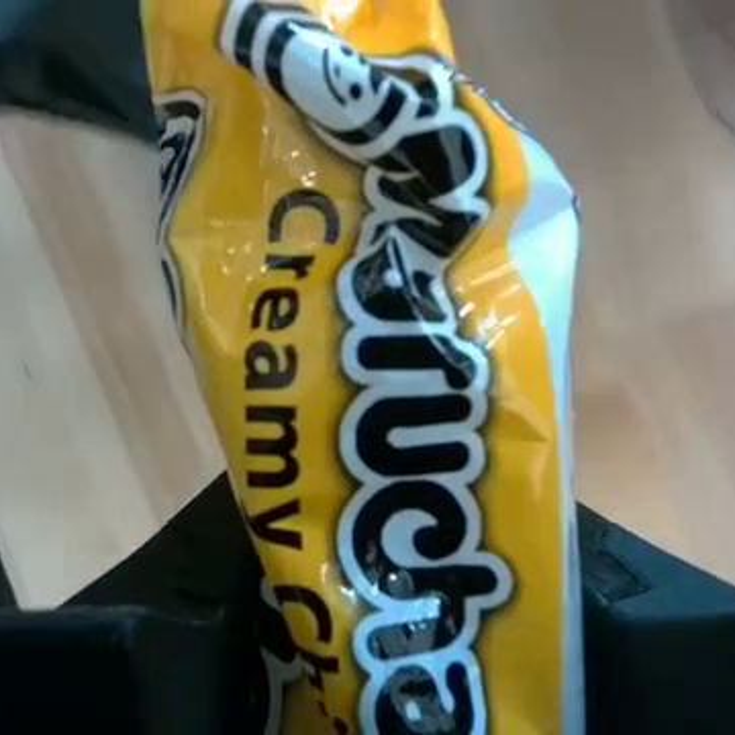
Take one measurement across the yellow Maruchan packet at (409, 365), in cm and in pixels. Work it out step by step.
True span ≈ 3.4 cm
Edges: (198, 367), (565, 364)
Span in pixels = √((565 - 198)² + (367 - 364)²) = 367 px
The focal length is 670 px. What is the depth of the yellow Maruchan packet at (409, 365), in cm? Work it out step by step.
Depth = focal length · true span / span in pixels = 670 · 3.4 / 367 = 6.2 cm
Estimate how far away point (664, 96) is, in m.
0.180
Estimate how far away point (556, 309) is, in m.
0.061
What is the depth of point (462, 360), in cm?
5.7
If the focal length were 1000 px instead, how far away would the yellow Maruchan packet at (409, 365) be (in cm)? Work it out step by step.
Depth = focal length · true span / span in pixels = 1000 · 3.4 / 367 = 9.3 cm
